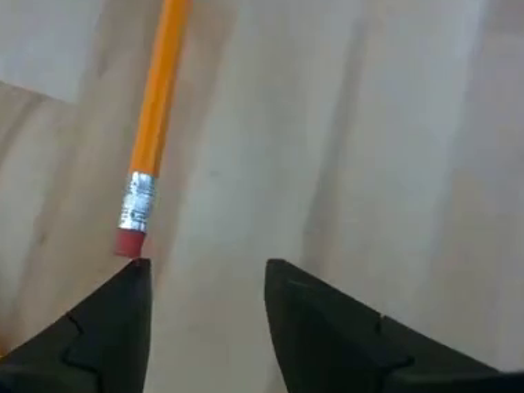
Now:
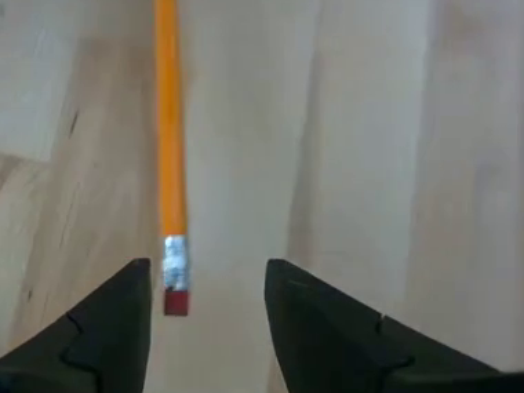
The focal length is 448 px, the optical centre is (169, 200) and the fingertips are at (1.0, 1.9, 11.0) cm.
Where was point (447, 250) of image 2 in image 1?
[470, 247]
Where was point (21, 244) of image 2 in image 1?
[40, 183]
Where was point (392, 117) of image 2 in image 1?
[430, 101]
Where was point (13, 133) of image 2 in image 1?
[38, 69]
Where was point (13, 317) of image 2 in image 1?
[25, 258]
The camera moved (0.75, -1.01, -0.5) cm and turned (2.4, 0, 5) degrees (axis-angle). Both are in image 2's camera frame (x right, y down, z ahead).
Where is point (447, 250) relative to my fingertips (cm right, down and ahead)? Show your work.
In image 1: (470, 247)
Lens distortion: small
Corrected for the turn = (470, 247) rotated by (-2.4, 0, -5) degrees = (475, 239)
Shift in x = 475 − 447 = 28 px
Pixels from centre = 475 − 169 = 306 px
Depth = (focal length × move right − pixels from centre × move ahead) ÷ shift = (448 × 0.75 − 306 × (-0.5)) ÷ 28 = (336 − (-153)) ÷ 28 = 489 ÷ 28 = 17.5 cm
Right of the camera = (x − centre x) × depth ÷ focal length = (447 − 169) × 17.5 ÷ 448 = 10.9 cm
Down from the camera = (y − centre y) × depth ÷ focal length = (250 − 200) × 17.5 ÷ 448 = 2.0 cm
Offset = (right, down, depth) − fingertips = (10.9, 2.0, 17.5) − (1.0, 1.9, 11.0) = (9.9, 0.1, 6.5) cm
Would the fingertips close on that exact spot? no
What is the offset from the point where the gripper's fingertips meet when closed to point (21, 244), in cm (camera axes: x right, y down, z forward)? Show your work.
In image 1: (40, 183)
Lens distortion: small
Corrected for the turn = (40, 183) rotated by (-2.4, 0, -5) degrees = (40, 213)
Shift in y = 213 − 244 = -31 px
Pixels from centre = 213 − 200 = 13 px
Depth = (focal length × move down − pixels from centre × move ahead) ÷ shift = (448 × (-1.01) − 13 × (-0.5)) ÷ (-31) = (-452.48 − (-6.5)) ÷ (-31) = -445.98 ÷ (-31) = 14.4 cm
Right of the camera = (x − centre x) × depth ÷ focal length = (21 − 169) × 14.4 ÷ 448 = -4.8 cm
Down from the camera = (y − centre y) × depth ÷ focal length = (244 − 200) × 14.4 ÷ 448 = 1.4 cm
Offset = (right, down, depth) − fingertips = (-4.8, 1.4, 14.4) − (1.0, 1.9, 11.0) = (-5.8, -0.5, 3.4) cm
Would the fingertips close on that exact spot? no
